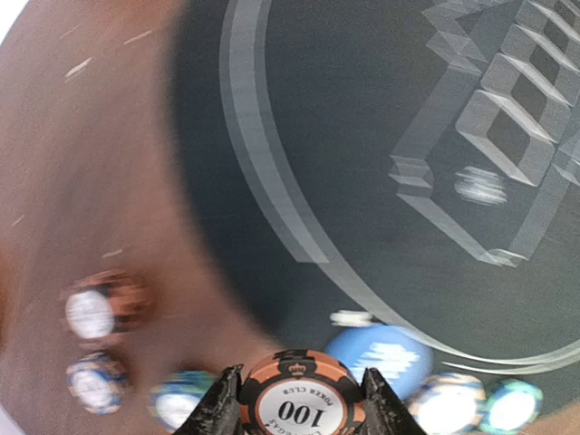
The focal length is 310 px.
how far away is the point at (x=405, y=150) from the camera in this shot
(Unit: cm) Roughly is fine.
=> 15
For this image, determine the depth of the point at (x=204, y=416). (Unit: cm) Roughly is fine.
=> 6
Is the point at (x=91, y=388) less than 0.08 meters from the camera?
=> No
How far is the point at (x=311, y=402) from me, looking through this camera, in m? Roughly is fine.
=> 0.08
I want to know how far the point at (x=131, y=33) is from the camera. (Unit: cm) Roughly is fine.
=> 16
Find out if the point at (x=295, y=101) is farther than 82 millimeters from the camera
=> Yes
